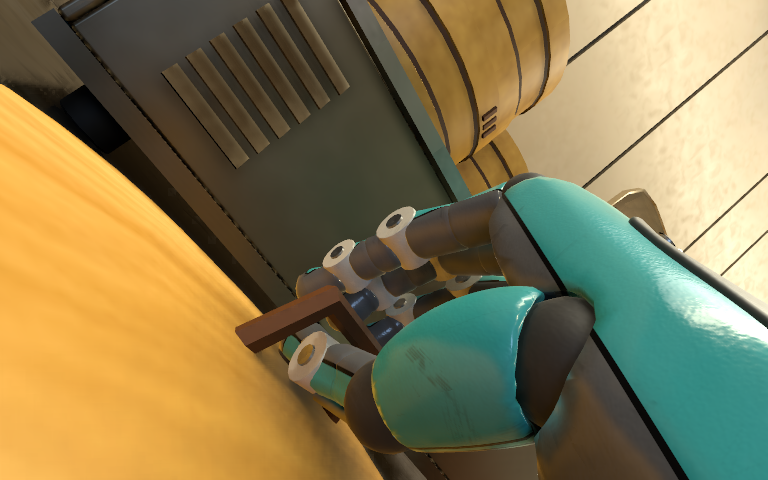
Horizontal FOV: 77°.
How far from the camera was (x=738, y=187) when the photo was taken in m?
1.166

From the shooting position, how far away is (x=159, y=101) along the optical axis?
18.9 centimetres

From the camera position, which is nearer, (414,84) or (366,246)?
(366,246)

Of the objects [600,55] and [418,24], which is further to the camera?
[600,55]

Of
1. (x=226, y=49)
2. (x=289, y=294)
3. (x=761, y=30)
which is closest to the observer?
(x=226, y=49)

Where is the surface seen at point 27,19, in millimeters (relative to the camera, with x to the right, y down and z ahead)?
(-211, -130, 286)

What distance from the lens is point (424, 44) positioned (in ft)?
0.812

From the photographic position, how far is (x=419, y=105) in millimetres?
226

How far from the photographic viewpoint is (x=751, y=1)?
102.7 centimetres

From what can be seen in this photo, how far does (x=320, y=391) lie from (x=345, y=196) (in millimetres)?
148

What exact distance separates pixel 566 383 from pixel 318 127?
183 millimetres

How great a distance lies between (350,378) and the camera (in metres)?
0.081

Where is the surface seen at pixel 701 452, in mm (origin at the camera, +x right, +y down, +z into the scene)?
(27, 18, 41)

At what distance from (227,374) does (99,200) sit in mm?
35

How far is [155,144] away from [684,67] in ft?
3.682

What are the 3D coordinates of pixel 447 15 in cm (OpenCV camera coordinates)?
(3.2, -11.5, 24.8)

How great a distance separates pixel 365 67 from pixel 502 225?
160mm

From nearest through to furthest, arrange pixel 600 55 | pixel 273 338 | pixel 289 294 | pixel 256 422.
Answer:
pixel 256 422 < pixel 273 338 < pixel 289 294 < pixel 600 55

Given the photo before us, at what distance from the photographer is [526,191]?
8.2 centimetres

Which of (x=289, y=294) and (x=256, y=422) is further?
(x=289, y=294)

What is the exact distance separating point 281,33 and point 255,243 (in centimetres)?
9.0

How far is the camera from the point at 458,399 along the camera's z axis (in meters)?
0.060

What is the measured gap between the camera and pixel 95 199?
7.4 cm
